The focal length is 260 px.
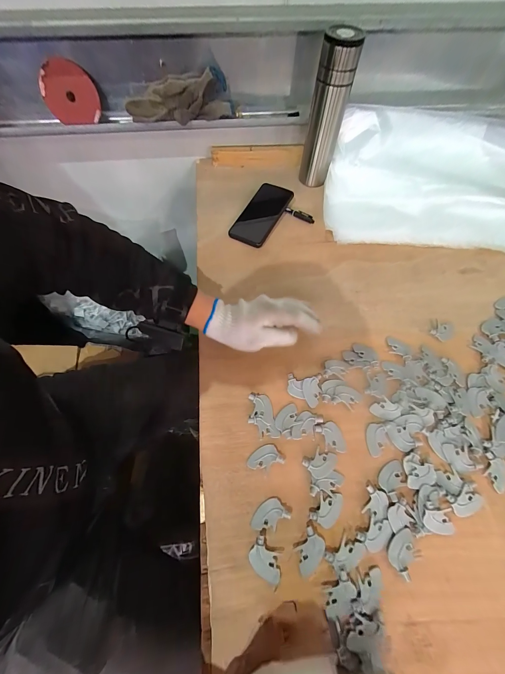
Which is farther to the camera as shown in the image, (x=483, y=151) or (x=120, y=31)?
(x=483, y=151)

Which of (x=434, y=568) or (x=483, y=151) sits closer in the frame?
(x=434, y=568)

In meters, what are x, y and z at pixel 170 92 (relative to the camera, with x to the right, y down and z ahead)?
(-0.165, -0.491, 0.526)

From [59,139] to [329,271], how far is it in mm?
631

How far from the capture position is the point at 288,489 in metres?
0.34

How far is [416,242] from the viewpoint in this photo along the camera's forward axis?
0.53 m

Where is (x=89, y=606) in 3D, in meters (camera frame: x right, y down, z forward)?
(-0.212, 0.352, 0.342)

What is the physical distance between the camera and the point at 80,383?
1.517 ft

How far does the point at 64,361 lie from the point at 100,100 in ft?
1.78

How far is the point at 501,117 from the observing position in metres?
0.61

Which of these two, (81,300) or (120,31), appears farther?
(81,300)

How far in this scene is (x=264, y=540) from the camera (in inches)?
12.57

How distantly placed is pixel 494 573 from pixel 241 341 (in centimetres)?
41.3

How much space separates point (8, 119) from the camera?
54.7 cm

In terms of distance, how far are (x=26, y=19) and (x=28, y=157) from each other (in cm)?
24.9

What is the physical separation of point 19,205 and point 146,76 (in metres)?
0.47

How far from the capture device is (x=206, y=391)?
1.312 ft

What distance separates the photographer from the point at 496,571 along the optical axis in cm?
31.2

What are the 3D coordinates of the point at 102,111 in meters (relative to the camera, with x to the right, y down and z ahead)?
(-0.306, -0.460, 0.536)

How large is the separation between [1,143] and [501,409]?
1.05m

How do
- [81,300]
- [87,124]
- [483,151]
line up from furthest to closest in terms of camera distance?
[81,300]
[483,151]
[87,124]

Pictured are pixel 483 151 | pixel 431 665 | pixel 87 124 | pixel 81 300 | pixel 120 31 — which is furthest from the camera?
pixel 81 300

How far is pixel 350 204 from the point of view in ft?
1.81
